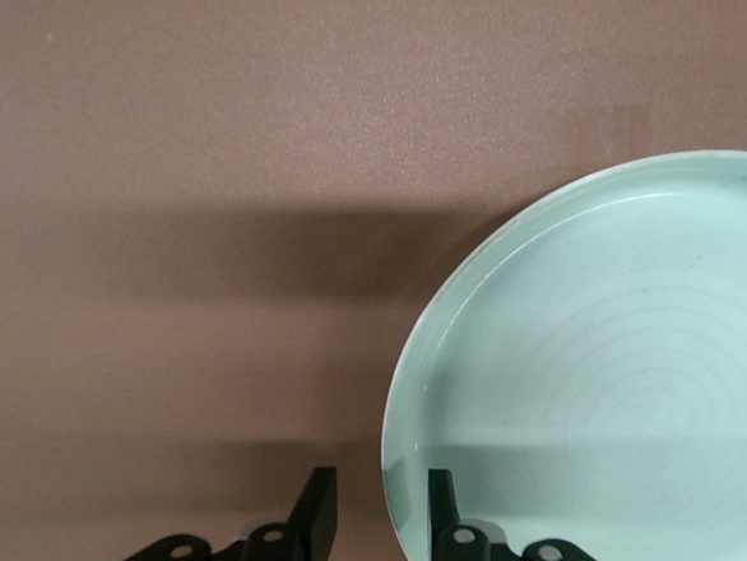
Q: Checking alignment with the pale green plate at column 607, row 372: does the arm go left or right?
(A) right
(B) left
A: A
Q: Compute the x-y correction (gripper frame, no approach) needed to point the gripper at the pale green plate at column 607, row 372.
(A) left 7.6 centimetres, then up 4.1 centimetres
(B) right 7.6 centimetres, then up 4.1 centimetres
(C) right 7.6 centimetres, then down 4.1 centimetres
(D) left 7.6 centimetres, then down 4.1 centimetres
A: B
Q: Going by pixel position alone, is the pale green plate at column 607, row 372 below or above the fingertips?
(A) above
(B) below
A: A
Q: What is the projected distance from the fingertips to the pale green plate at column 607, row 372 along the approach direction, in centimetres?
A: 0.6 centimetres.
